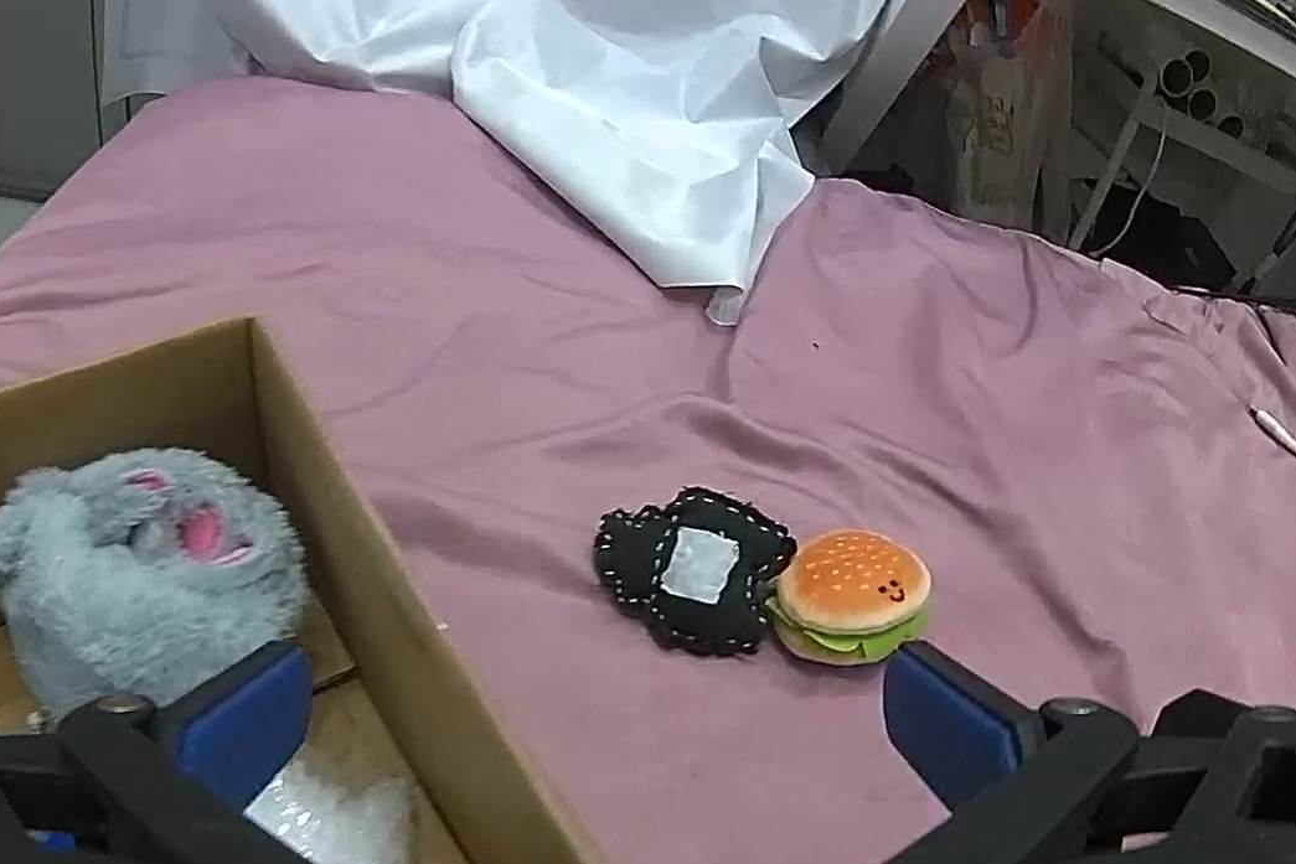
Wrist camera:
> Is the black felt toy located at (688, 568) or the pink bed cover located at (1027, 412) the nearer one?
The black felt toy is closest.
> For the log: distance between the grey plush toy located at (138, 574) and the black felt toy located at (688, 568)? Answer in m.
Looks like 0.172 metres.
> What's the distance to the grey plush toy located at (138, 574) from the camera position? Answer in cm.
Around 21.5 centimetres.
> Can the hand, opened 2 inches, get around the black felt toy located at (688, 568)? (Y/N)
N
